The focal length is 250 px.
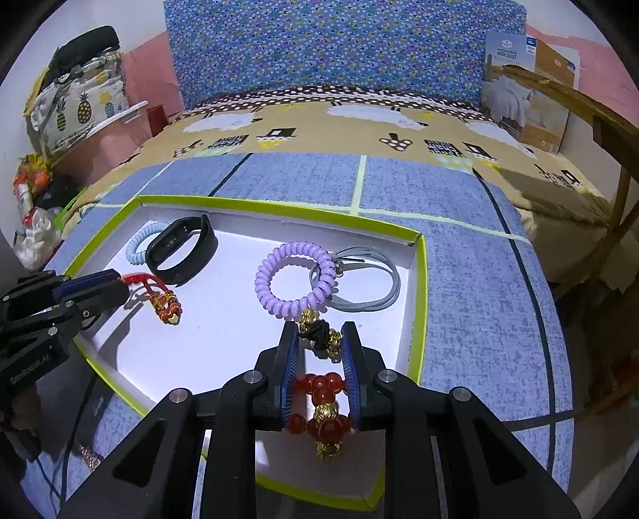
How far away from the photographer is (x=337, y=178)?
248mm

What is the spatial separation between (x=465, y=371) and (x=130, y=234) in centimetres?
31.7

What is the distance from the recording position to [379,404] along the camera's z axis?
68 millimetres

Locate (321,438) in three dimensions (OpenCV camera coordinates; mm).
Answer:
(1, 62, 74)

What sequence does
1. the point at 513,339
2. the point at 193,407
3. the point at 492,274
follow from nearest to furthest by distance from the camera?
the point at 193,407 → the point at 513,339 → the point at 492,274

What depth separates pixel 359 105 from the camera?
80.9 cm

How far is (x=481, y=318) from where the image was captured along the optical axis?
13.3cm

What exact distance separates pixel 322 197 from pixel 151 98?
159.8 cm

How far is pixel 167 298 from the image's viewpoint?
14.4 cm

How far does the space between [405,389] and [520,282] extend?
15.9 cm

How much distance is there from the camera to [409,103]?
0.856 metres

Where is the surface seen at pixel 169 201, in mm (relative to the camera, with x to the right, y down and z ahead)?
(-142, -64, 198)

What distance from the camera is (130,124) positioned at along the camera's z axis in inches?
27.54

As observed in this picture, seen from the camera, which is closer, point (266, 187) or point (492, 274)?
point (492, 274)

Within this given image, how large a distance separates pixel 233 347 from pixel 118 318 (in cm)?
10.7

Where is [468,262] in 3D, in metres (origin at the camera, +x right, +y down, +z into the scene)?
(0.116, -0.004, 0.165)

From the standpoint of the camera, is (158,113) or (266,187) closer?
(266,187)

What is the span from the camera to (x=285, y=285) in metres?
0.159

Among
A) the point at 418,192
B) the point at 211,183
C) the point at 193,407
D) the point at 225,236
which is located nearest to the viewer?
the point at 193,407

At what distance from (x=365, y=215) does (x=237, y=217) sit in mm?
107

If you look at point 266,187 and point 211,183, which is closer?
point 266,187

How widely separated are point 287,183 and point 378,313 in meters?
0.169

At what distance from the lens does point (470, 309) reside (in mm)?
138
